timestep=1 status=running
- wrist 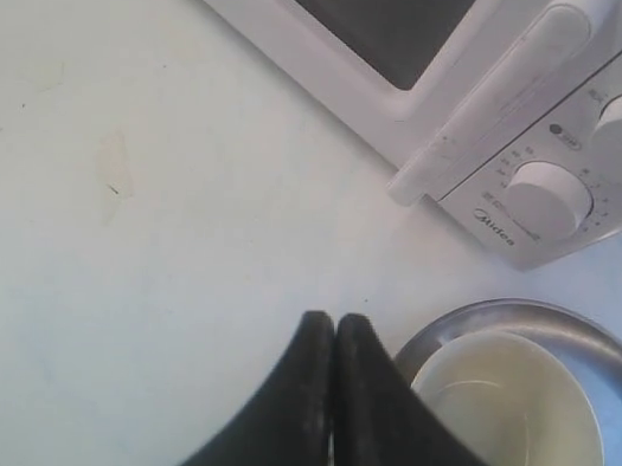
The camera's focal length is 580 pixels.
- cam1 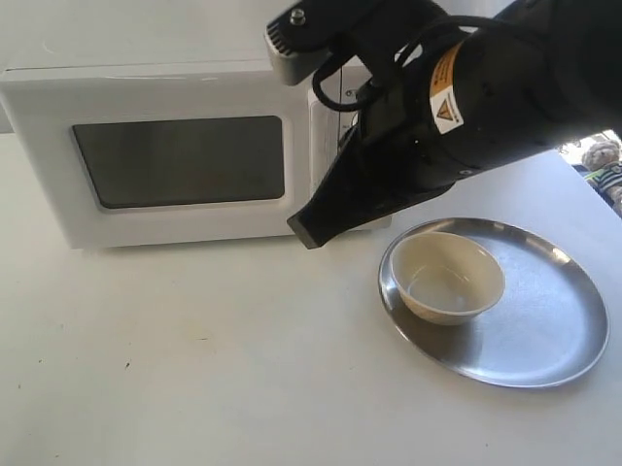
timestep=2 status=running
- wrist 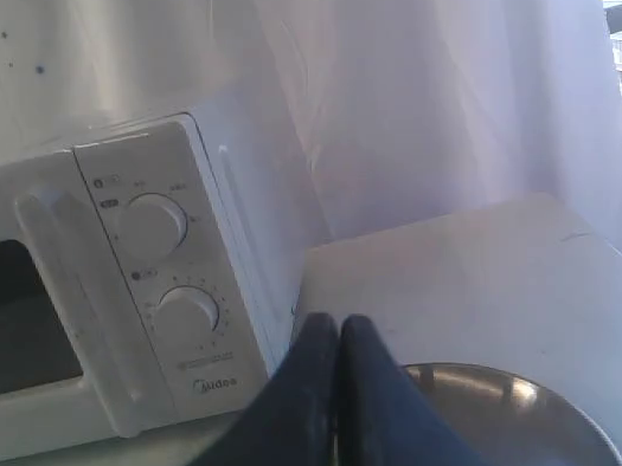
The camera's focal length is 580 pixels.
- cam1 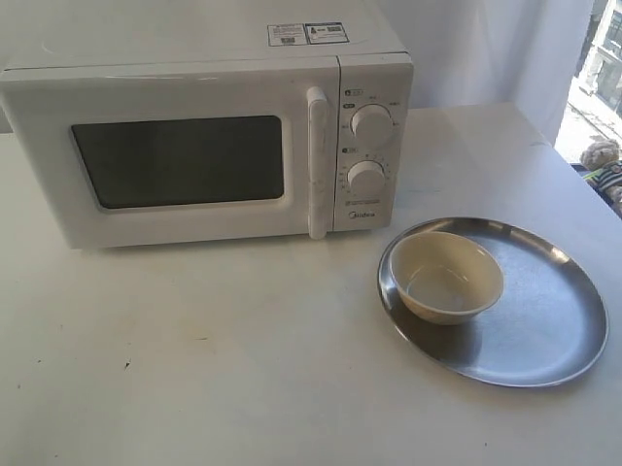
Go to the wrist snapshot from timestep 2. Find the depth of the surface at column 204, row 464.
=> 0.07 meters
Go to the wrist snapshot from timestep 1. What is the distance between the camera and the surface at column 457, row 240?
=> 0.40 meters
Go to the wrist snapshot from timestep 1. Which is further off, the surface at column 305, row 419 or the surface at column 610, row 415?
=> the surface at column 610, row 415
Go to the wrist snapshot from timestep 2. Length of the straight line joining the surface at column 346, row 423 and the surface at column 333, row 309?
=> 0.49 meters
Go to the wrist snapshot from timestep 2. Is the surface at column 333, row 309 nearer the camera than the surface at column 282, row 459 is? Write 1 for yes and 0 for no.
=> 0
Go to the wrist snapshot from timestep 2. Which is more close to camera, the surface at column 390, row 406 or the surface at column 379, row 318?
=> the surface at column 390, row 406
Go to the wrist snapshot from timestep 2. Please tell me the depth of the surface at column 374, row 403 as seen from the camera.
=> 0.08 meters
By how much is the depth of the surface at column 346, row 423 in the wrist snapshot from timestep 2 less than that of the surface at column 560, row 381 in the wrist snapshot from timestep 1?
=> 0.26 meters
